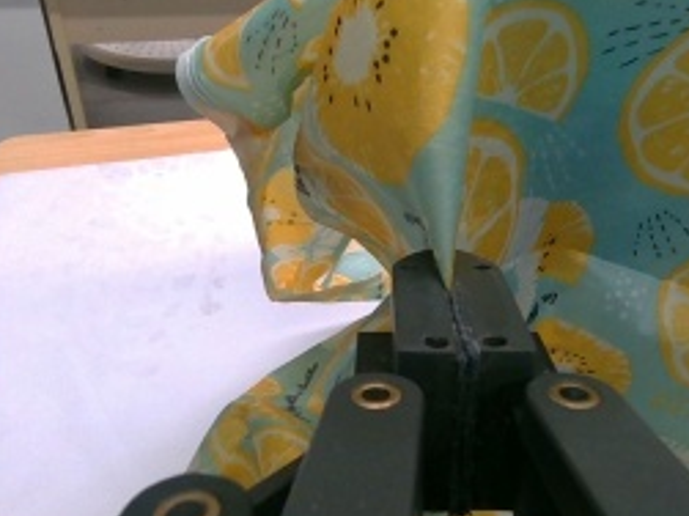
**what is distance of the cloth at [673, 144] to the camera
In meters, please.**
Somewhere near 0.135 meters.

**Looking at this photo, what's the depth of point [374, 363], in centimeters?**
8.8 centimeters, roughly.

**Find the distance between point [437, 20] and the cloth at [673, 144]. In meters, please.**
Close to 0.075 meters.

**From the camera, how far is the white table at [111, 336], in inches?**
About 13.3 inches from the camera.

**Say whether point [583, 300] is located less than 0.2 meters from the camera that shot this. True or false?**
True.

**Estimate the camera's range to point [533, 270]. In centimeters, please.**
I'd estimate 15.8 centimeters.

